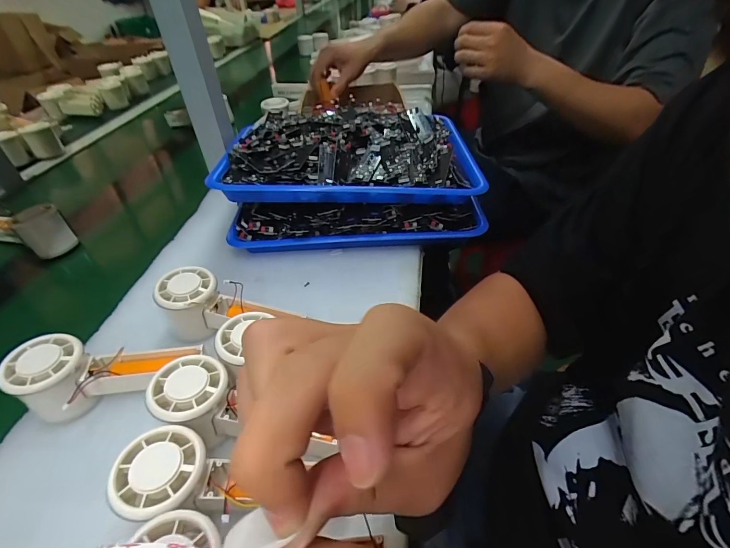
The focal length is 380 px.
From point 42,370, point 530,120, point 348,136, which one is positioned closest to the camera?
point 42,370

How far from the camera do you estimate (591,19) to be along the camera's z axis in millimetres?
716

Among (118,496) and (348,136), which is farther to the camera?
(348,136)

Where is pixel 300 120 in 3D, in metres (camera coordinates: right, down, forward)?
(-0.094, -0.225, 0.556)

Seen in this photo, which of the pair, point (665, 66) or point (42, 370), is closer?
point (42, 370)

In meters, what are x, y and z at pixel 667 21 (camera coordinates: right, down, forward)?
(0.495, -0.412, 0.618)

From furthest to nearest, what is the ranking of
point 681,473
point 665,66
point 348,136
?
point 665,66, point 348,136, point 681,473

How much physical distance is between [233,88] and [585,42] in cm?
127.2

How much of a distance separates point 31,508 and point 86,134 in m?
0.916

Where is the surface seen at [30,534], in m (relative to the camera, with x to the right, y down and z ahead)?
(-0.238, 0.185, 0.269)

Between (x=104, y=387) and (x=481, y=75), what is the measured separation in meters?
0.701

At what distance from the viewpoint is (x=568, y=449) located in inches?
13.03

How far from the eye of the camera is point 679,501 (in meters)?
0.219

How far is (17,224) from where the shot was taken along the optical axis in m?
0.491

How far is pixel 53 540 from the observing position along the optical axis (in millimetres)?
265

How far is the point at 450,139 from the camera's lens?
1.791 ft

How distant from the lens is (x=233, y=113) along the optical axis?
0.841m

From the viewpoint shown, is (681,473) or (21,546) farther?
(21,546)

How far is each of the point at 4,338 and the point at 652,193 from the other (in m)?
0.753

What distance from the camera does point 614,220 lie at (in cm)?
26.0

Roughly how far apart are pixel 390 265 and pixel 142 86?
993mm

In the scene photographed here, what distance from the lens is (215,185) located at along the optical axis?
432mm

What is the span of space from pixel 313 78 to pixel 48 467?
699mm
